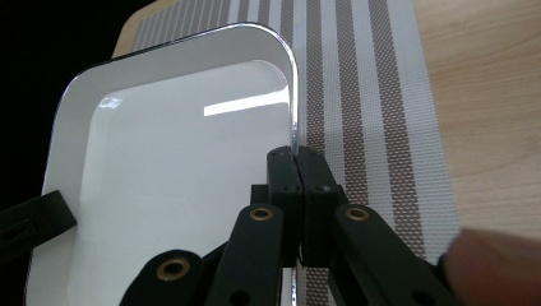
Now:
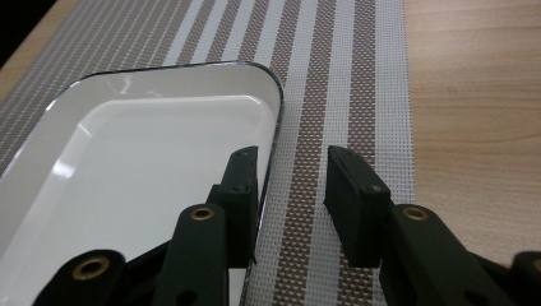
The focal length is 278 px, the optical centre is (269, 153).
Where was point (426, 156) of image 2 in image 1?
[439, 76]
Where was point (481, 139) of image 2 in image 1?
[480, 54]
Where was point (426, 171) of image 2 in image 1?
[441, 86]
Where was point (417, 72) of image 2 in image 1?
[424, 16]
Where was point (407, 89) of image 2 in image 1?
[418, 31]
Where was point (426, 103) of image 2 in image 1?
[434, 38]
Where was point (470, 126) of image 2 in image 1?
[470, 46]
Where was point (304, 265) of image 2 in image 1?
[362, 168]
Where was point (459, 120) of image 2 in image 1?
[462, 44]
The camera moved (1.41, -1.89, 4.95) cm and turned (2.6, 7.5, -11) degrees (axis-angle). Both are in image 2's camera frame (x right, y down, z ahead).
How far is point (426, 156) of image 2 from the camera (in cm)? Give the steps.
Same point in image 1: (439, 76)
Lens distortion: small
Without the rotation = (439, 76) rotated by (-2.6, -7.5, 11) degrees = (401, 122)
Shift in y = 122 - 156 = -34 px
Pixels from centre = 122 - 153 = -31 px
Depth = (focal length * move down - pixels from centre * move ahead) / shift = (278 * (-1.89) - (-31) * 4.95) / (-34) = (-525.42 - (-153.45)) / (-34) = -371.97 / (-34) = 10.9 cm
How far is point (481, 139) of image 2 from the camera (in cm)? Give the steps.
Same point in image 1: (480, 54)
Lens distortion: small
Without the rotation = (480, 54) rotated by (-2.6, -7.5, 11) degrees = (438, 110)
Shift in x = 438 - 481 = -43 px
Pixels from centre = 438 - 269 = 169 px
Depth = (focal length * move right - pixels from centre * move ahead) / shift = (278 * 1.41 - 169 * 4.95) / (-43) = (391.98 - 836.55) / (-43) = -444.57 / (-43) = 10.3 cm
